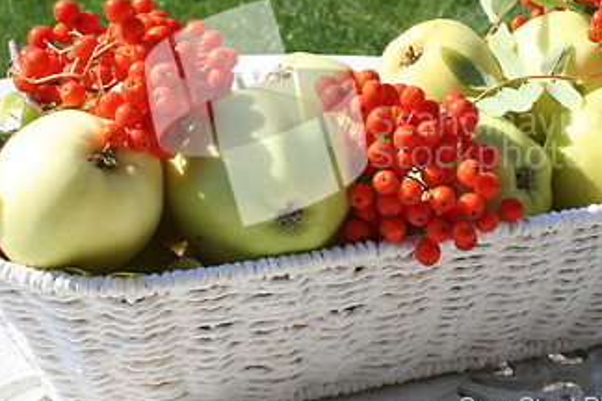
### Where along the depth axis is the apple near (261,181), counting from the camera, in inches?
26.1 inches

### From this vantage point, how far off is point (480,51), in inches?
31.1 inches

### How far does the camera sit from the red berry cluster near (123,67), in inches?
26.4 inches

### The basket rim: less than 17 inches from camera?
No

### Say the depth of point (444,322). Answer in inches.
27.7 inches

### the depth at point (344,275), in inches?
25.9 inches

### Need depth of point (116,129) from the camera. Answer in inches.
25.4 inches

